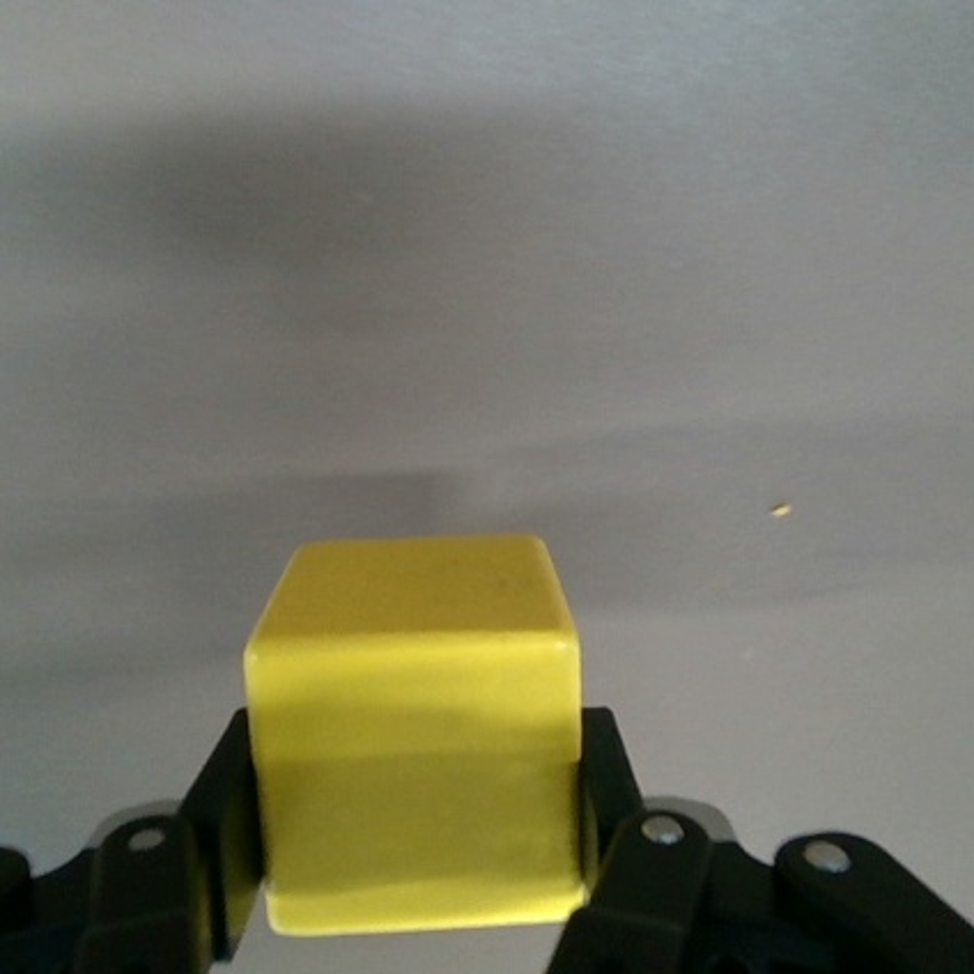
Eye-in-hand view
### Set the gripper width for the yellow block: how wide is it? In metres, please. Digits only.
0.049

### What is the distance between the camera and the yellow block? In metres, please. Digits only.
0.132

